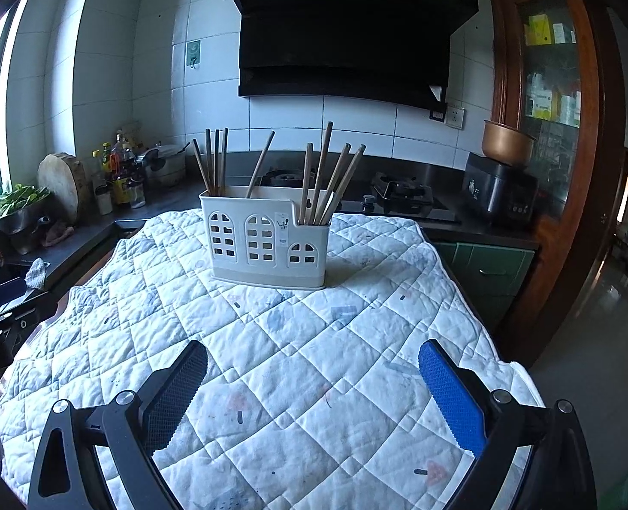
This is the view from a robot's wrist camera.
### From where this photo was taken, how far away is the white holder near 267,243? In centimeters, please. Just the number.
37.9

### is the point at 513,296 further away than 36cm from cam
yes

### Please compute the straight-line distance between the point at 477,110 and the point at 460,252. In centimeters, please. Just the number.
81.7

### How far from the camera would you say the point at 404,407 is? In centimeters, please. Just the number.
23.5

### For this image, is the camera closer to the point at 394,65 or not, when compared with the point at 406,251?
no

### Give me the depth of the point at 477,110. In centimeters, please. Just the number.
98.2

